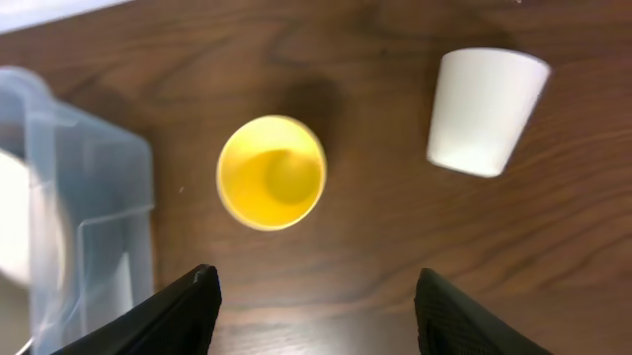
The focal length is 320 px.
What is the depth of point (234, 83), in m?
0.32
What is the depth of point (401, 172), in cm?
29.2
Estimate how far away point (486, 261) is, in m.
0.28
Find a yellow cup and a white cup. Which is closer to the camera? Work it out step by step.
Yellow cup: at (271, 174), depth ≈ 30.3 cm
White cup: at (485, 107), depth ≈ 23.1 cm
Compare the depths: 23.1 < 30.3
Closer: white cup
